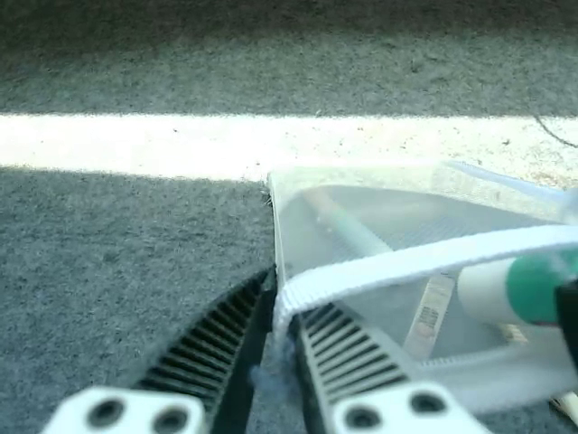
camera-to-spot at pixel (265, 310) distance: 12.0 centimeters
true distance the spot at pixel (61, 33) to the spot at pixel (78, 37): 1.8 centimeters
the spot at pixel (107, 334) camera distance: 25.8 centimeters
